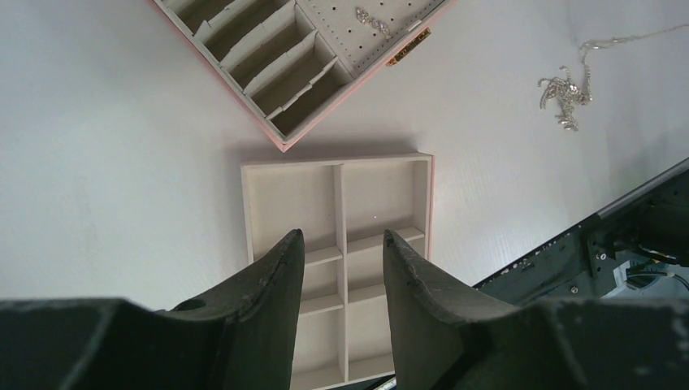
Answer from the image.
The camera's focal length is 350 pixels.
Which one is closer to the fingertips here, the box at column 348, row 198 or the jewelry at column 573, row 97?
A: the box
B: the jewelry
Answer: A
